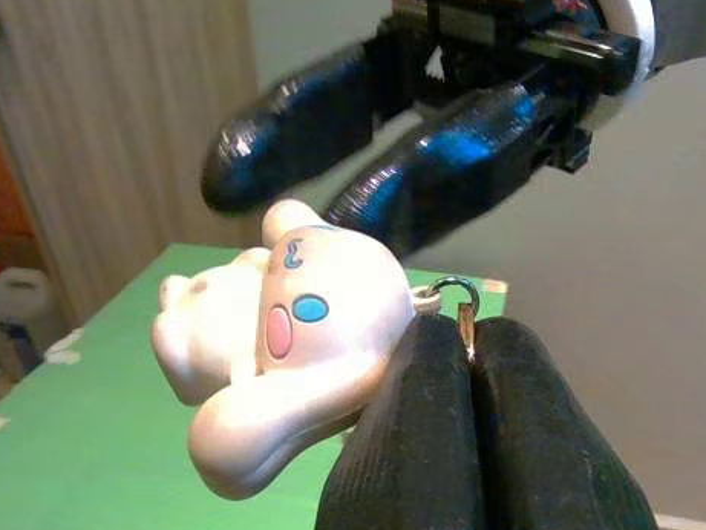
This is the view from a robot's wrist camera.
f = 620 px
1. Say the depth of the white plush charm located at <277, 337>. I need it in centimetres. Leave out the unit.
10.2
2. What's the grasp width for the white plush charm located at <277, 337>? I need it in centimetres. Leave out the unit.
4.6
